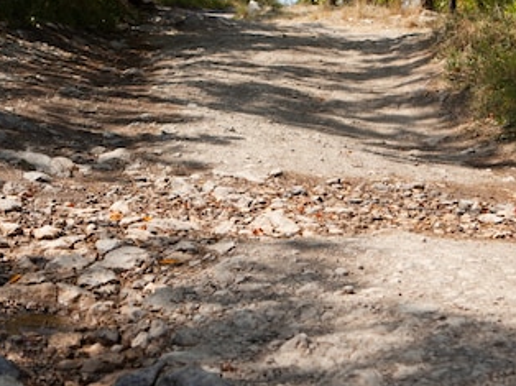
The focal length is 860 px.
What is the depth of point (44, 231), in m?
3.871
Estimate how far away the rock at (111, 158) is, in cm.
540.6
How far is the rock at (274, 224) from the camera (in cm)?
408.6
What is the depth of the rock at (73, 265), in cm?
352.7
